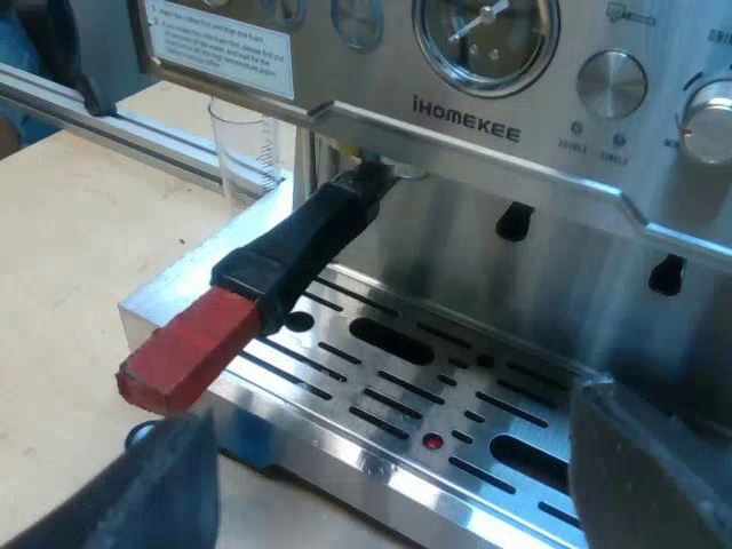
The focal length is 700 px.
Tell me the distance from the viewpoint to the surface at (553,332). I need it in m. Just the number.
0.408

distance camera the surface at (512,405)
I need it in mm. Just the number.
387

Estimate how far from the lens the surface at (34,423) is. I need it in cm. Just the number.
43.4

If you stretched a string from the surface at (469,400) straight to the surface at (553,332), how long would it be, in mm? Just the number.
67

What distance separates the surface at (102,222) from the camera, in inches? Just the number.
23.3

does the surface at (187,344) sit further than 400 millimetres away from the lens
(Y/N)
N

